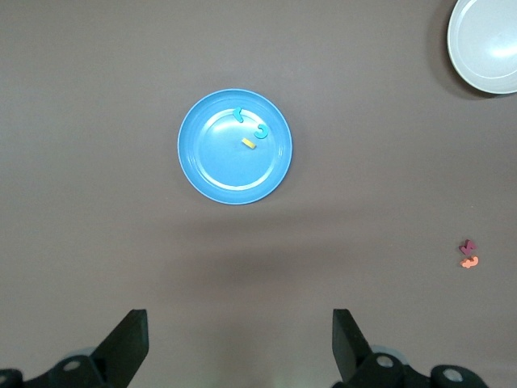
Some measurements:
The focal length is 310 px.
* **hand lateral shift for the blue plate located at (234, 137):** Left 1.5 inches.
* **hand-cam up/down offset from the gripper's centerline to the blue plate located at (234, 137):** Up 5.2 inches.
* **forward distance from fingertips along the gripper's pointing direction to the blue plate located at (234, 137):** 15.8 inches.
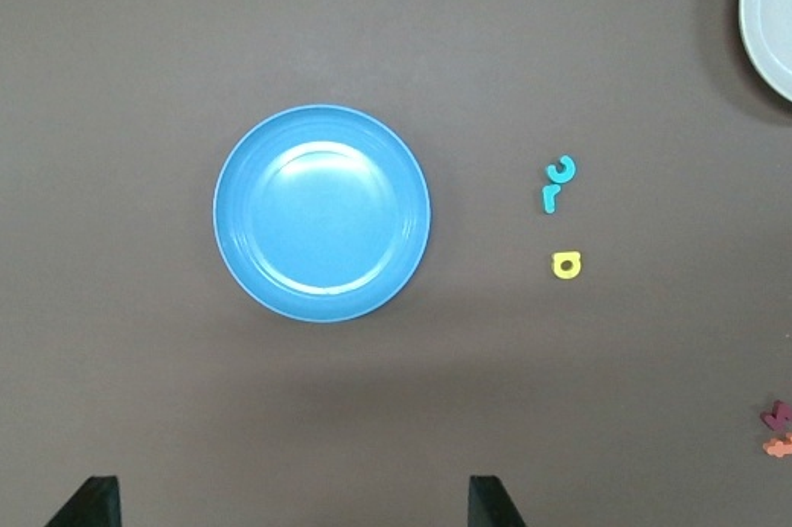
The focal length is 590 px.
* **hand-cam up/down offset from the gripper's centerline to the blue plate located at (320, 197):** Up 3.6 inches.
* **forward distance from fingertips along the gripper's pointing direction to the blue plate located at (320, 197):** 15.6 inches.
